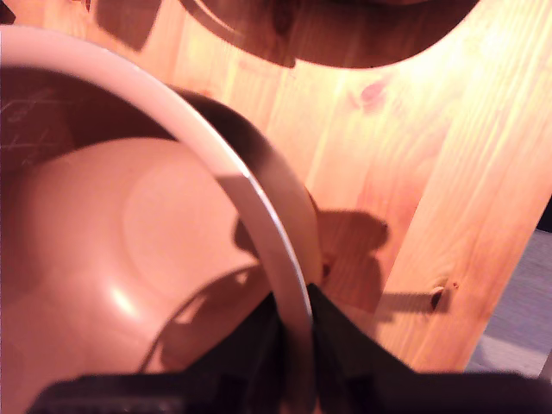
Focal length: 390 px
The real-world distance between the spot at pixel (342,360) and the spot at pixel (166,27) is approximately 12.7 in.
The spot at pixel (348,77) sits 11.8 in from the camera.
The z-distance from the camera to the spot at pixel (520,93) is 11.0 in.
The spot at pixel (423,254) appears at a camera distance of 12.4 in.
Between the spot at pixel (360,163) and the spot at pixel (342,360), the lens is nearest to the spot at pixel (342,360).
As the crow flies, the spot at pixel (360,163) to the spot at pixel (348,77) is 2.6 in.
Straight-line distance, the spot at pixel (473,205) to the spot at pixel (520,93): 3.4 in.
